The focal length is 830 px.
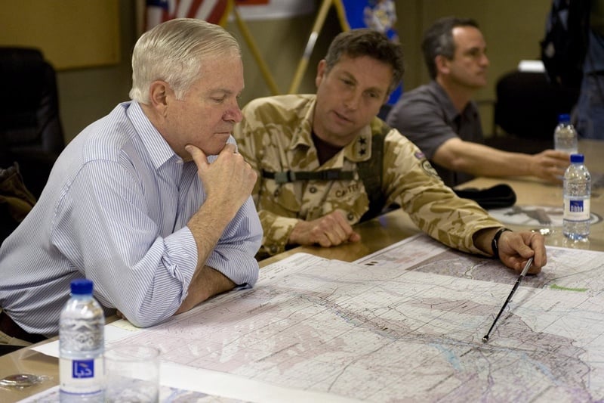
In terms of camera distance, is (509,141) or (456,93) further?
(509,141)

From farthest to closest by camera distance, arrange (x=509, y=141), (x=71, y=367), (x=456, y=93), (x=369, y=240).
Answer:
(x=509, y=141) > (x=456, y=93) > (x=369, y=240) > (x=71, y=367)

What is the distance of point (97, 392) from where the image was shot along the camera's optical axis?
114cm

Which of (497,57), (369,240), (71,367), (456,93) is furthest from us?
(497,57)

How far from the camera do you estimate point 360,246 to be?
218cm

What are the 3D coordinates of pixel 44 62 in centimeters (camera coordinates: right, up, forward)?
(-111, 60, 360)

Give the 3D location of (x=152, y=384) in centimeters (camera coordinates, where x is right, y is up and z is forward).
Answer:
(-21, -25, 114)

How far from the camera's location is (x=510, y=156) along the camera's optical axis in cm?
314

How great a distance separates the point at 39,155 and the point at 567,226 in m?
1.95

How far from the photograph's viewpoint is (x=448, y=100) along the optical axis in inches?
139

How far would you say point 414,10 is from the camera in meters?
6.71

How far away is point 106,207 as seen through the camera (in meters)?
1.52

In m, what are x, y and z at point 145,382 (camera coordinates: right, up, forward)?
(-0.22, -0.25, 1.14)

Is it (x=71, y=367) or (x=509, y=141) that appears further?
(x=509, y=141)

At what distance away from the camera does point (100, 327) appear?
1.15m

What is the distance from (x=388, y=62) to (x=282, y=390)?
1.36m

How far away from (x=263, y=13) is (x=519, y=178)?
8.44 feet

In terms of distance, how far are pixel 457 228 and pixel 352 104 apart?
47cm

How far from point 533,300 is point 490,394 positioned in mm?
515

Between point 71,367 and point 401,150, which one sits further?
point 401,150

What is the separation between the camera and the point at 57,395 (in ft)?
4.07

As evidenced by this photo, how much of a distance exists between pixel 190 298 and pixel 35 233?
1.14 ft

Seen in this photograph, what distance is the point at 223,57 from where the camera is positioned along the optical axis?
1.62 meters
